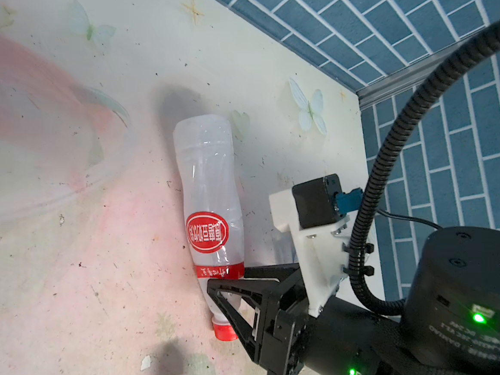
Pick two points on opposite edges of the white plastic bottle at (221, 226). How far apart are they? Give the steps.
True span ≈ 5.4 cm
Edges: (185, 232), (243, 224)
Span in pixels = √((243 − 185)² + (232 − 224)²) = 59 px
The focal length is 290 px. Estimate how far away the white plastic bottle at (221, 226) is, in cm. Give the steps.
Distance from the camera = focal length × true span / span in pixels = 290 × 5.4 / 59 = 26.5 cm
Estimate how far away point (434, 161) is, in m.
0.599
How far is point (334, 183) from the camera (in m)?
0.186
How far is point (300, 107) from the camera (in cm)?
48.6
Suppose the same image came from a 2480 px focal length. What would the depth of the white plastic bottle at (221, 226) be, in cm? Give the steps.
Distance from the camera = focal length × true span / span in pixels = 2480 × 5.4 / 59 = 227.0 cm
